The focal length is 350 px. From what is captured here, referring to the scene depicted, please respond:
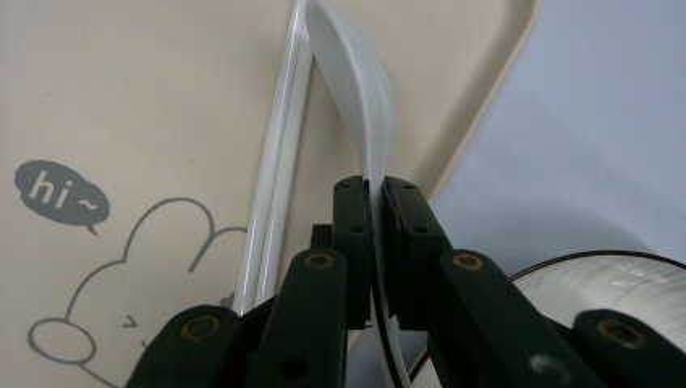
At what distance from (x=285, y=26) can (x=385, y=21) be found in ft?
0.133

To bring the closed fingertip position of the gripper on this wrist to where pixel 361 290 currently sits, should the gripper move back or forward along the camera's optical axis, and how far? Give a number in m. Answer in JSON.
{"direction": "back", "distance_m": 0.035}

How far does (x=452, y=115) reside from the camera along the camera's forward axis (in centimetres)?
14.7

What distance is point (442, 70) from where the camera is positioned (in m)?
0.147

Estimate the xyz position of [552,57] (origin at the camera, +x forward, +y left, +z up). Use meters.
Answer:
(0.158, -0.095, 0.062)

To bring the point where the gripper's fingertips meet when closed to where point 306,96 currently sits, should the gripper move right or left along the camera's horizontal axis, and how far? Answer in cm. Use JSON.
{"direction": "left", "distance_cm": 2.3}

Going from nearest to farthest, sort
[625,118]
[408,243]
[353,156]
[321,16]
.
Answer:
[408,243] → [321,16] → [353,156] → [625,118]

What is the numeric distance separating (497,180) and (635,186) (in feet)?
0.239

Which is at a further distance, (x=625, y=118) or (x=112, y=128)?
(x=625, y=118)

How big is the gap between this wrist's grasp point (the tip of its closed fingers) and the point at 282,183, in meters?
0.040

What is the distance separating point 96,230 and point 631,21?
24.7 centimetres

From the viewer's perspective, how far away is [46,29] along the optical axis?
4.76 inches

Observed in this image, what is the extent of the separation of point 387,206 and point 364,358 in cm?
7.6

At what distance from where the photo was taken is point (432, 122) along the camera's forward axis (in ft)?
0.478

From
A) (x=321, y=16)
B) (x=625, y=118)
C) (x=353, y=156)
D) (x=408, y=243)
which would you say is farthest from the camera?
(x=625, y=118)

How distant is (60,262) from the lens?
0.122 meters

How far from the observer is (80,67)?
0.123m

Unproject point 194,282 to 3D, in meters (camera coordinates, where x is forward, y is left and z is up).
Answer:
(0.129, 0.054, -0.033)

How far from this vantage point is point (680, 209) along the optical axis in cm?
17.1

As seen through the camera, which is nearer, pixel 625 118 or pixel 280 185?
pixel 280 185

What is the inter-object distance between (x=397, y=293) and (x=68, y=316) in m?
0.118

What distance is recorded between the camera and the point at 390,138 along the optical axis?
117 mm

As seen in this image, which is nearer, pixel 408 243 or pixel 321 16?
pixel 408 243

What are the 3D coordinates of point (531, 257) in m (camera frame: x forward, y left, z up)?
(0.156, -0.084, -0.029)

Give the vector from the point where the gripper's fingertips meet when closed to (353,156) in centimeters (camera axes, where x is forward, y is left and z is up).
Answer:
(2.8, 0.4, 2.2)

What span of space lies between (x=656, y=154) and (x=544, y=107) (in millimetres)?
64

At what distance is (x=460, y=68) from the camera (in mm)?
148
